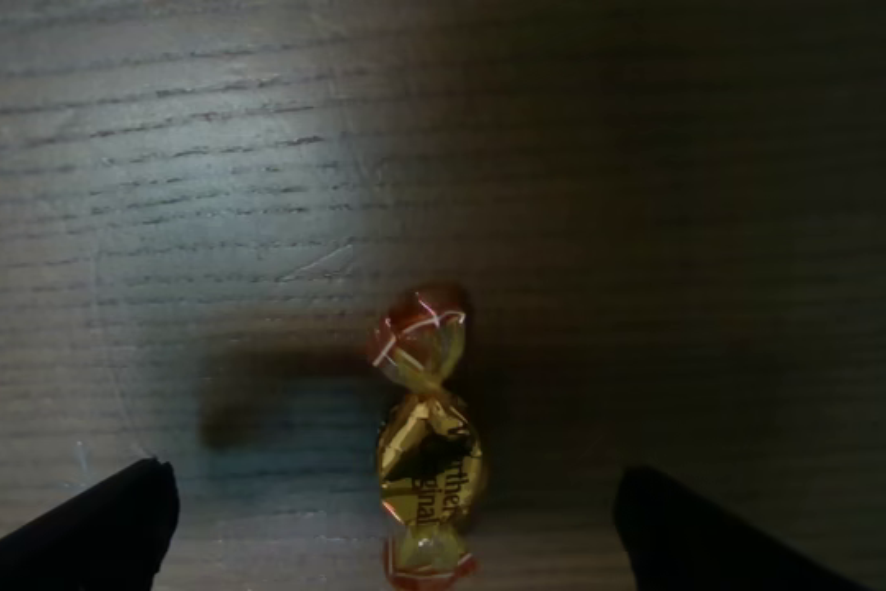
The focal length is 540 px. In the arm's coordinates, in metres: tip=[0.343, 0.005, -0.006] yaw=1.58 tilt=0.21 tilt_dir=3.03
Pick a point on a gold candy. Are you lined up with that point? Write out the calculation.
Gold candy: pixel (430, 458)
Going straight down, the gripper lands at: (404, 465)
Offset right in the picture ≈ 0.004 m
Offset up in the picture ≈ 0.004 m
Picture right, in the arm's axes = (cos(yaw), sin(yaw)) = (cos(1.58), sin(1.58)) = (-0.009, 1.000)
Picture up, in the arm's axes = (-sin(yaw), cos(yaw)) = (-1.000, -0.009)
Move = offset right × picture right + offset up × picture up = 0.004 × (-0.009, 1.000) + 0.004 × (-1.000, -0.009) = (-0.004, 0.004) m
Target = tip + move = (0.343, 0.005) + (-0.004, 0.004) = (0.339, 0.009) m
Distance to move = √((-0.004)² + 0.004²) = 0.006 m
Lined up (within 0.02 m)? 0.006 < 0.02, so yes
